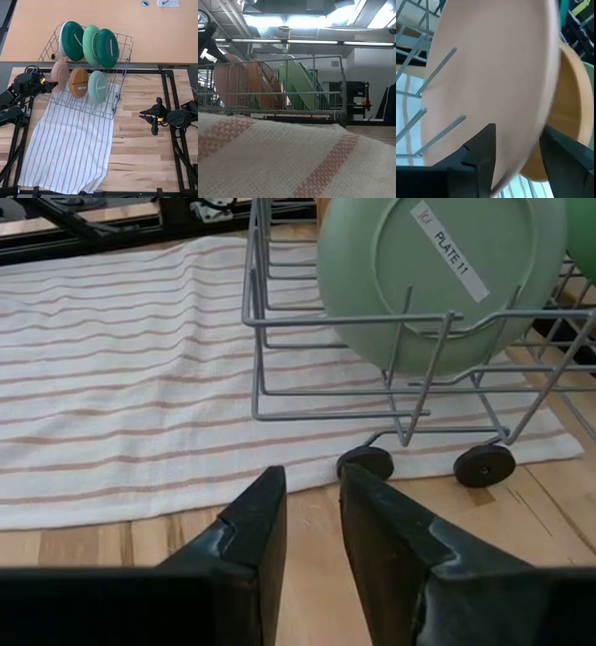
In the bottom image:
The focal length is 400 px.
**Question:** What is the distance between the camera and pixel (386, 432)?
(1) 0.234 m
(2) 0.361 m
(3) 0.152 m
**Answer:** 2

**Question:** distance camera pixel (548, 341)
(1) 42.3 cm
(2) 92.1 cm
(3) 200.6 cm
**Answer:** 1

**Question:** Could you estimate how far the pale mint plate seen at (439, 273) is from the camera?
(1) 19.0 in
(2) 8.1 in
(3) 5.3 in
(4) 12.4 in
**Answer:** 4

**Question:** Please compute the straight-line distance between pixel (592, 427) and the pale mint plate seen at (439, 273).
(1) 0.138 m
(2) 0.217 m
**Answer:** 2

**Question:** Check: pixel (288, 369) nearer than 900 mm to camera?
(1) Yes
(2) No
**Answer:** 1

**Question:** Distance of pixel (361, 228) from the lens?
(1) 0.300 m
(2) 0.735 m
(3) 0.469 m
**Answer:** 1

